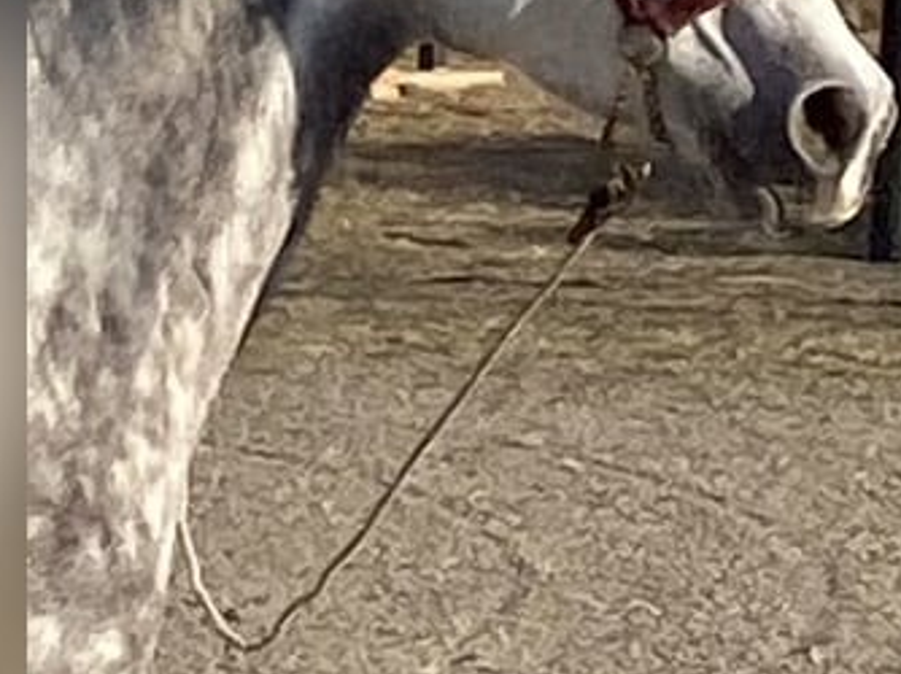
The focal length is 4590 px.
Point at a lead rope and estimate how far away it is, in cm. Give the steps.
Position in the image: (489, 359)
Edges: (230, 645), (656, 41)
Size in the image = sqrt((656 - 230)^2 + (645 - 41)^2) = 739 px
Real size: about 62.6 cm
Distance from the camera = focal length * real size / size in the image = 4590 * 62.6 / 739 = 388.8 cm
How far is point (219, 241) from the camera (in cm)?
364.5
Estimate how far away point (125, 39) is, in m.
3.635
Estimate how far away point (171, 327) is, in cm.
360.3
